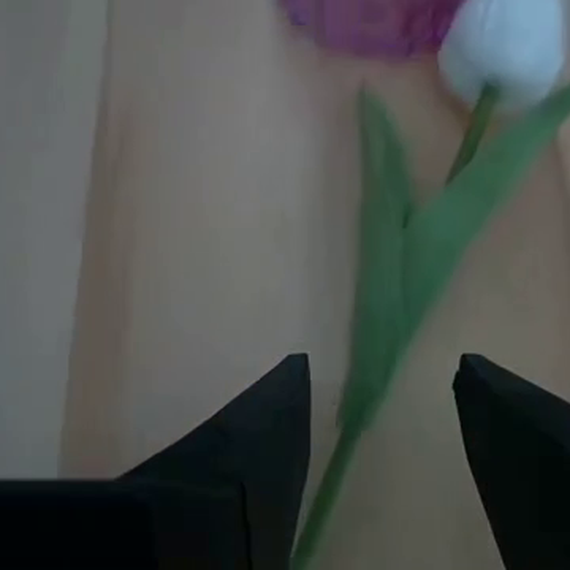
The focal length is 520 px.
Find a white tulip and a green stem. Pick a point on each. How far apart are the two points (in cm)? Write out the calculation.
White tulip: pixel (505, 40), depth ≈ 13.6 cm
Green stem: pixel (488, 100), depth ≈ 14.6 cm
Offset across the image ≈ 1.3 cm
Depth offset = 14.6 − 13.6 = 1.0 cm
Straight-line distance = √(offset across the image² + depth offset²) = √(1.3² + 1.0²) = 1.6 cm
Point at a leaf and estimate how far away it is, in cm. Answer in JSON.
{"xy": [447, 224], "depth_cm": 14.0}
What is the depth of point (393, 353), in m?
0.131
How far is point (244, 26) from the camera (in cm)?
16.1
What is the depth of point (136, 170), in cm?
14.5
